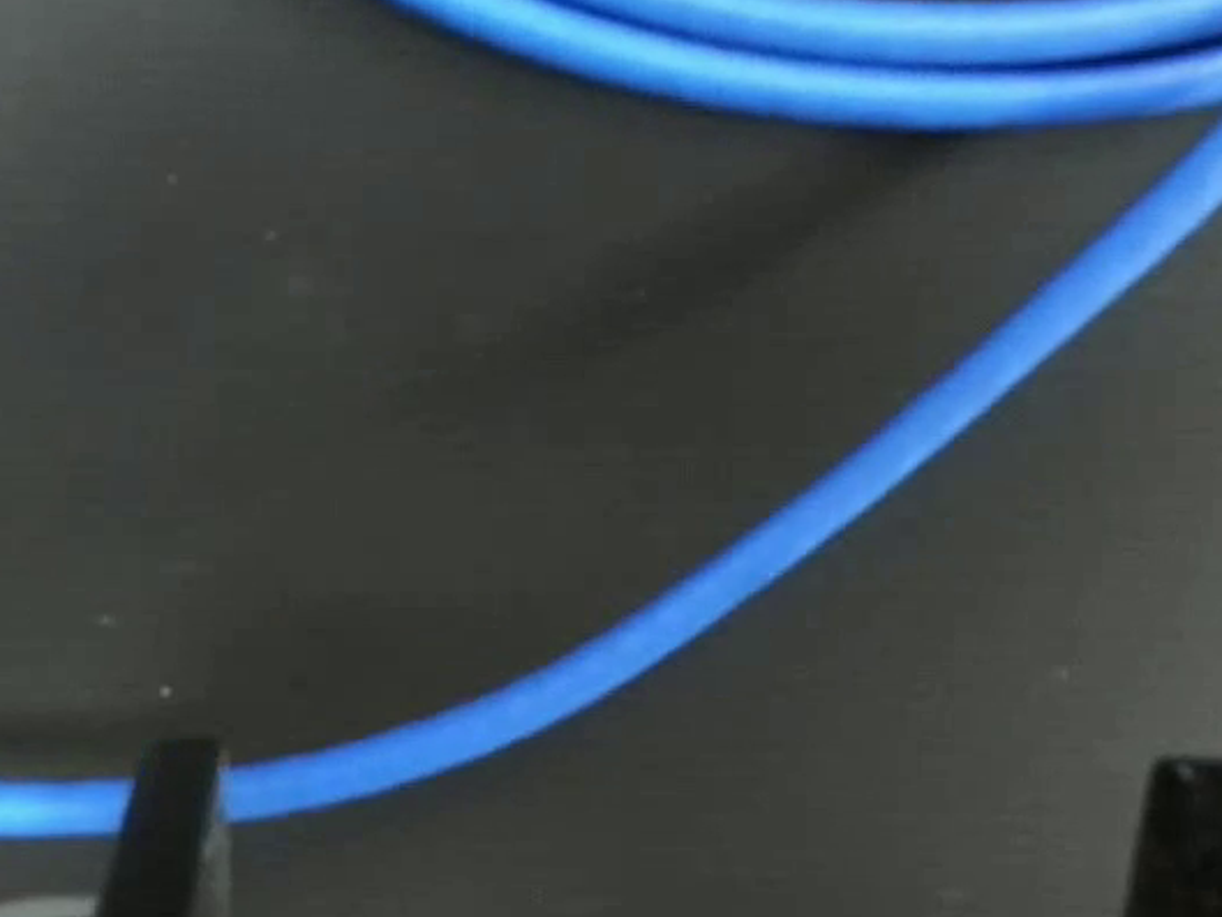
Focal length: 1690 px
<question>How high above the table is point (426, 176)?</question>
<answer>It's 0.0 cm up.</answer>
